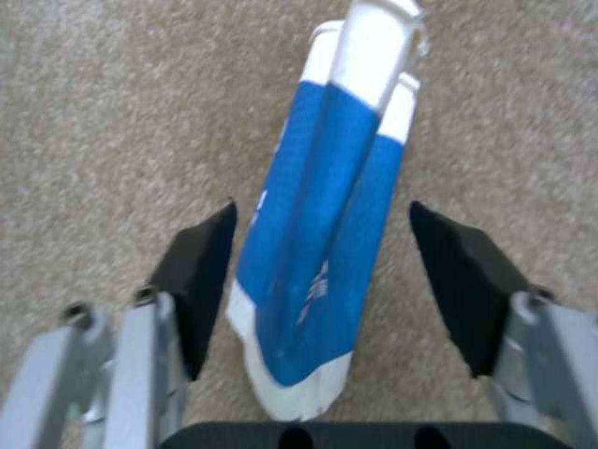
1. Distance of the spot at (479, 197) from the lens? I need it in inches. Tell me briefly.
It's 6.2 in away.
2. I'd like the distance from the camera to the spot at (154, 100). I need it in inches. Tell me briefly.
The camera is 8.3 in from the spot at (154, 100).
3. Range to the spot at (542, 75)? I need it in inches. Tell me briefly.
About 6.1 in.
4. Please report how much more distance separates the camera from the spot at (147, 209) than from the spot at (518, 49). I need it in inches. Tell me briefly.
Looks like 1.7 in.
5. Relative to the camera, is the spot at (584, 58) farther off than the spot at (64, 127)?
No.
